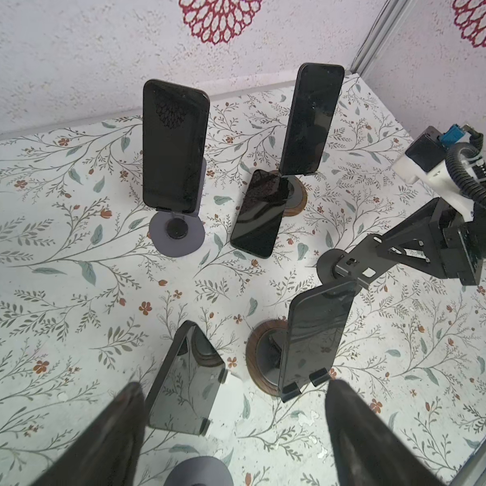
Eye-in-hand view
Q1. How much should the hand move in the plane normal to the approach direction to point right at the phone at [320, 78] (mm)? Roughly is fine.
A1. 114mm right; 106mm up

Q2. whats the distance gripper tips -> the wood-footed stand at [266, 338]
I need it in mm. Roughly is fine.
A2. 300mm

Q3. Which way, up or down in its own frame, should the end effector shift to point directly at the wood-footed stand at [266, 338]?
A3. down

